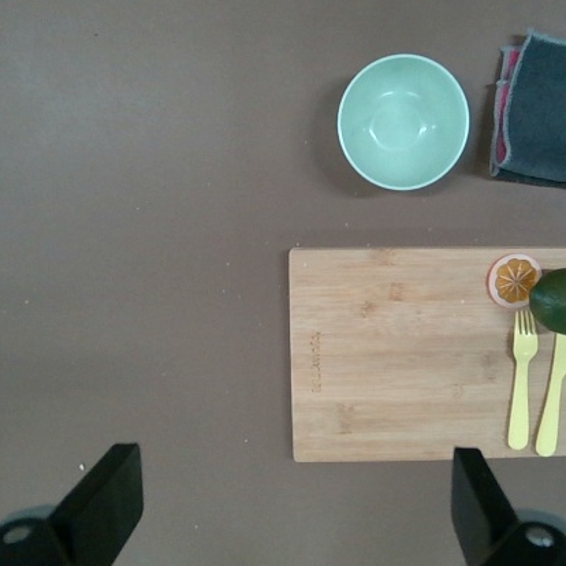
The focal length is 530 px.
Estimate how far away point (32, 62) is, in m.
0.51
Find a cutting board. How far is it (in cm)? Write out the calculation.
Pixel: (402, 339)
Endpoints: (446, 247), (449, 458)
Apparent size = √((449 - 446)² + (458 - 247)²) = 211 px
Physical size ≈ 23.8 cm
Distance from the camera = focal length · physical size / apparent size = 530 · 23.8 / 211 = 59.8 cm
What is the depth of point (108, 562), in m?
0.13
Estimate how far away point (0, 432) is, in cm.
58.4
